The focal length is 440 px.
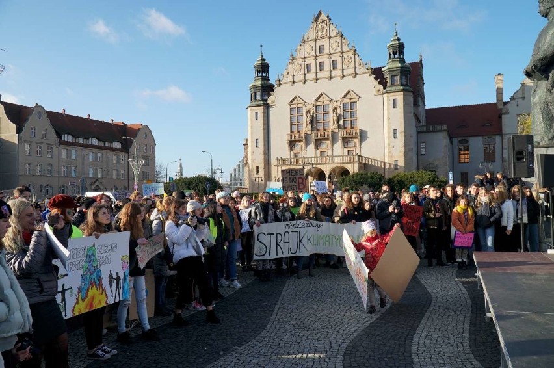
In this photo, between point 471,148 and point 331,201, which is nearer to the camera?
point 331,201

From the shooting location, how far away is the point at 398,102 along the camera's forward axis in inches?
2094

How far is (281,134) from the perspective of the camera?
58.5 m

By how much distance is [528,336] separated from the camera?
3309mm

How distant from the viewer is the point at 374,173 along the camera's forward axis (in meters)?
48.4

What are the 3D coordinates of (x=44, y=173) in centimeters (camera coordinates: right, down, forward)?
(-3464, -160, 6619)

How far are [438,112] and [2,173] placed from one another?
222 ft

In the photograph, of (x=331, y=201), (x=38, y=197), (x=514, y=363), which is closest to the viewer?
(x=514, y=363)

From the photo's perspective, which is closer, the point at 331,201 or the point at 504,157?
the point at 331,201

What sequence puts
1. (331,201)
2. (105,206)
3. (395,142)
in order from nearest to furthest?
1. (105,206)
2. (331,201)
3. (395,142)

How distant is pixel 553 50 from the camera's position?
6648 mm

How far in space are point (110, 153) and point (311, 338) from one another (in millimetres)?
78372

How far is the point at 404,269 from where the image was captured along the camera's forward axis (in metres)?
7.44

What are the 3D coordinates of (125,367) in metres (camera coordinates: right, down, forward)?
(-1.73, 2.08, 5.05)

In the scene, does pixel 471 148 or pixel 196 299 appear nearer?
pixel 196 299

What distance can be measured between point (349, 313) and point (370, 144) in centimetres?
4936

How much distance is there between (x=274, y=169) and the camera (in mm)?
58375

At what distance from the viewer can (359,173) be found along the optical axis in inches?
1896

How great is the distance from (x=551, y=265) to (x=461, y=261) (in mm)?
4597

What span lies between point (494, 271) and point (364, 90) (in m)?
51.3

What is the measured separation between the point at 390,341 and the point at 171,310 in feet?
12.3

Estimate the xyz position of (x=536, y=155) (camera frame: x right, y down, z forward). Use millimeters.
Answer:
(3685, -410, 6301)

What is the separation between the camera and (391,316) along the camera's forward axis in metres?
6.93
